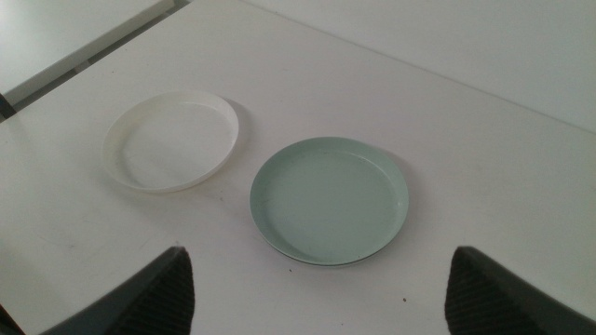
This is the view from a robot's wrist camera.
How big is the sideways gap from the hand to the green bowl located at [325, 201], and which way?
My estimate is 2.5 centimetres right.
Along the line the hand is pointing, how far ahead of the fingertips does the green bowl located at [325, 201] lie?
36.8 centimetres ahead.
